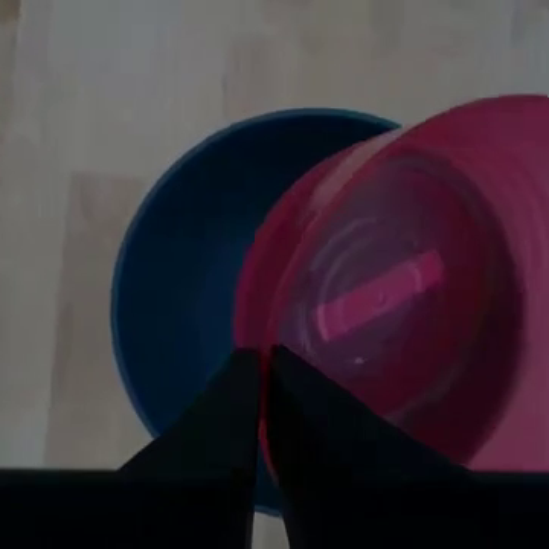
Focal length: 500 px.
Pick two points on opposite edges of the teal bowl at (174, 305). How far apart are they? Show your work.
True size: about 11.2 cm
Opposite edges: (119, 368), (308, 110)
Size in pixels = sqrt((308 - 119)^2 + (368 - 110)^2) = 320 px
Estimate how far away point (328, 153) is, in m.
0.195
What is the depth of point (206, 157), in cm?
18.4
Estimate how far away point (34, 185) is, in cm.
28.1
